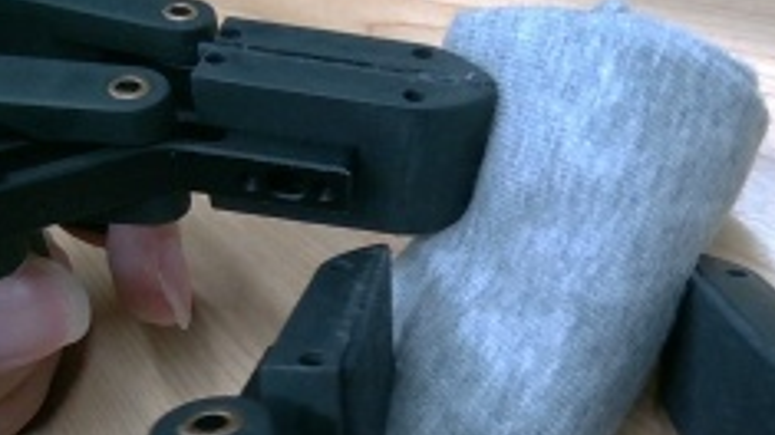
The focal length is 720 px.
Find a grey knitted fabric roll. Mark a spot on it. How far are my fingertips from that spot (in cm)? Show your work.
Where the fingertips would meet: pixel (527, 324), depth ≈ 11.2 cm
Grey knitted fabric roll: pixel (535, 291), depth ≈ 8.3 cm
Forward = object depth - fingertip depth = 8.3 - 11.2 = -2.9 cm
Right of the fingertips ≈ -0.1 cm
Down from the fingertips ≈ -0.6 cm
Distance = √(forward² + right² + down²) = √((-2.9)² + (-0.1)² + (-0.6)²) = 3.0 cm
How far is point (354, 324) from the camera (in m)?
0.074
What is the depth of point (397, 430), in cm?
8.6
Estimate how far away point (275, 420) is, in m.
0.066
